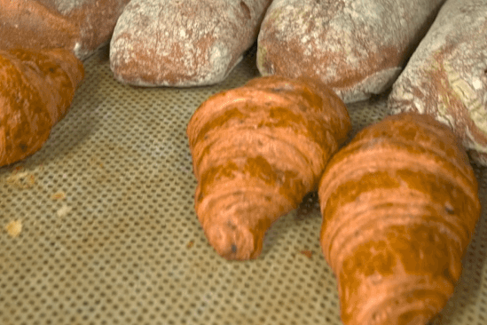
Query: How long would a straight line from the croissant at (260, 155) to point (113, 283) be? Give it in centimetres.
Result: 10.6 centimetres
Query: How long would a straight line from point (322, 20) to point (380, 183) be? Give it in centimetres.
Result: 15.1 centimetres
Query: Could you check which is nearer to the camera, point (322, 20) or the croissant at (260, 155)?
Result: The croissant at (260, 155)
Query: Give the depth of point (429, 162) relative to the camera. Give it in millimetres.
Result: 499 millimetres
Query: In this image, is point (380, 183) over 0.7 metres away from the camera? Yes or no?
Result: No
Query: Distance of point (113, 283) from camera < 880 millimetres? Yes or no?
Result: Yes
